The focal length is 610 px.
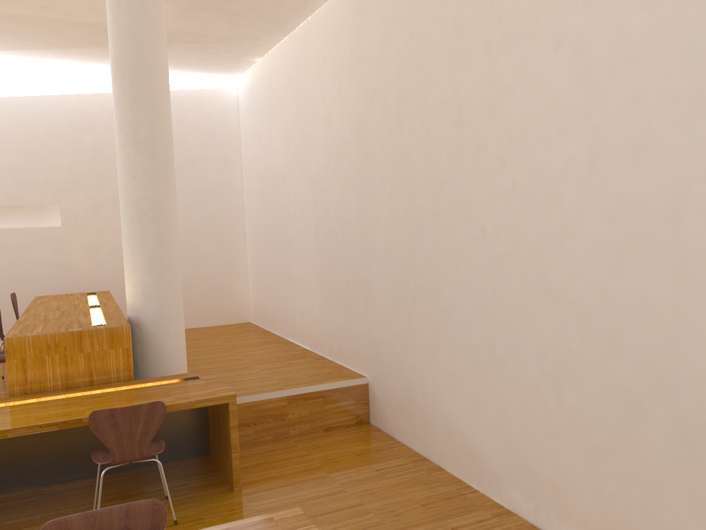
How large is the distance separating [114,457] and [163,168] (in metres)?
2.27

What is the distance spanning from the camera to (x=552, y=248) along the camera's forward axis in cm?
292

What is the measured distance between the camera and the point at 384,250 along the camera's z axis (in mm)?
4524

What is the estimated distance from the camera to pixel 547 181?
9.59 feet

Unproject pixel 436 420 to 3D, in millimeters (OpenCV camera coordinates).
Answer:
(548, 1017, 4000)

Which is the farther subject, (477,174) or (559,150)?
(477,174)

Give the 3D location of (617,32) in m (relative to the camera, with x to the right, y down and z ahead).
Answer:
(1.08, -0.95, 2.49)

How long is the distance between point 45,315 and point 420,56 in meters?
3.58

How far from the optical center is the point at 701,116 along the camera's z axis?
219 centimetres

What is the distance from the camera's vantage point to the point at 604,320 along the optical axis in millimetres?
2657

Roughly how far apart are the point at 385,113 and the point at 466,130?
3.33 feet

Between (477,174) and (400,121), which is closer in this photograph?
(477,174)

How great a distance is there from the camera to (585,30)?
2.65m

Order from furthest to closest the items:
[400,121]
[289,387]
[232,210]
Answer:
1. [232,210]
2. [289,387]
3. [400,121]

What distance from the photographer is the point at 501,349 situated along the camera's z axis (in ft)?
10.9

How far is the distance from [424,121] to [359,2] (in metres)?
1.36

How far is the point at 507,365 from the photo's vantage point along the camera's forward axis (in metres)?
3.29

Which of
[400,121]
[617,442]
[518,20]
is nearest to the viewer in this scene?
[617,442]

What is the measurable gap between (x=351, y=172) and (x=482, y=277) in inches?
73.9

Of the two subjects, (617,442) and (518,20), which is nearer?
(617,442)

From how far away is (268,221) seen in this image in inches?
284

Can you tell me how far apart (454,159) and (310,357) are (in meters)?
2.84

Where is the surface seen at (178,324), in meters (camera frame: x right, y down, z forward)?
(-1.37, 0.47, 4.79)
